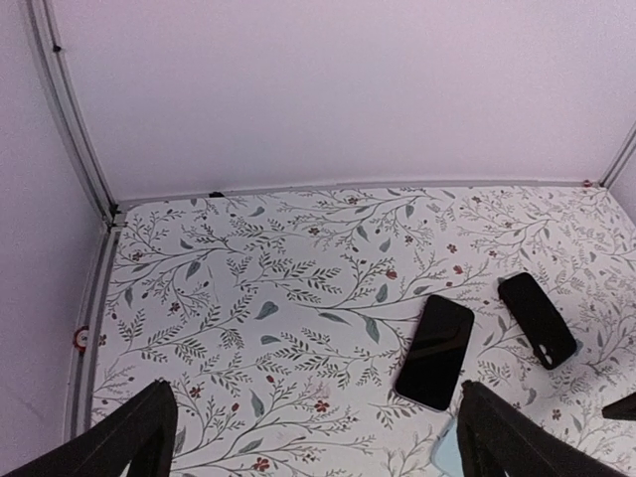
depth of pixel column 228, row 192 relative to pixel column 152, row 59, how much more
17.5 cm.

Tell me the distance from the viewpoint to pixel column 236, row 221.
49.4 cm.

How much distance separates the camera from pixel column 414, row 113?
49.5 cm.

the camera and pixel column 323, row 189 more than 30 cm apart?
Yes.

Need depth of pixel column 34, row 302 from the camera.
30.6 cm.

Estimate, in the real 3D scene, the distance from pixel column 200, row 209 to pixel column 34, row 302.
28.3 cm.

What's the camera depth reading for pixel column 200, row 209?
50.5 cm.

